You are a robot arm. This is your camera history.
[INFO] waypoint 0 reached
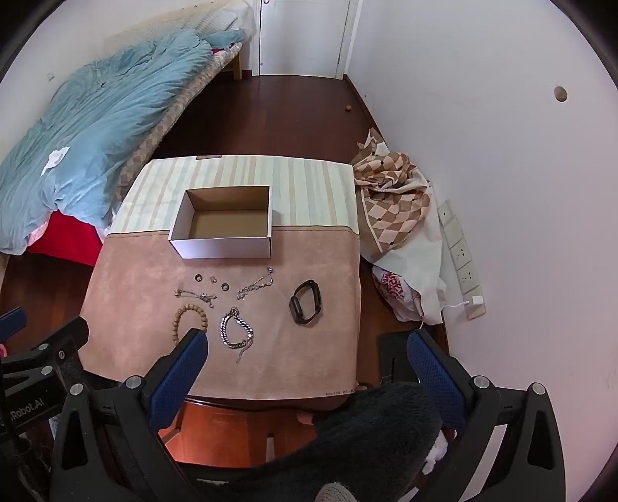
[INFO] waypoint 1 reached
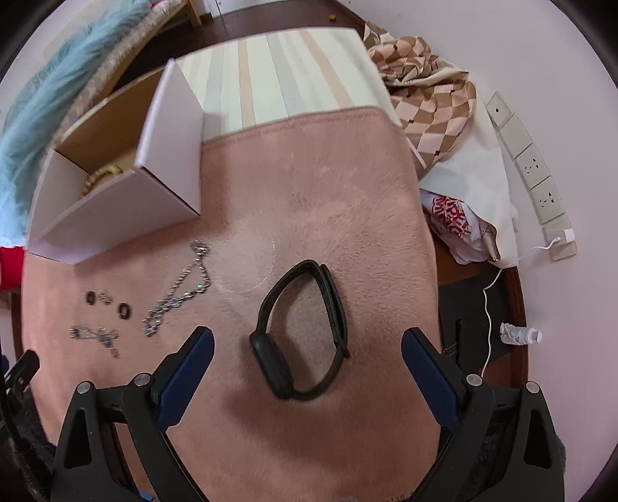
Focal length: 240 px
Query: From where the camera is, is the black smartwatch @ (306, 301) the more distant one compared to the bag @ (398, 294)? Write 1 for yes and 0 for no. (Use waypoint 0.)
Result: 0
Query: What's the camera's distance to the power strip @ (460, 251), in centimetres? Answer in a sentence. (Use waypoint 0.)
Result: The depth at the power strip @ (460, 251) is 71.2 centimetres.
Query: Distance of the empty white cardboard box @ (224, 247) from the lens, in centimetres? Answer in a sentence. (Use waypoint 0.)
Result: The estimated depth of the empty white cardboard box @ (224, 247) from the camera is 39.6 centimetres.
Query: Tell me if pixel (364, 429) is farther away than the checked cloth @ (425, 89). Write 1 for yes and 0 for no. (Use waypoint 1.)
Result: 0
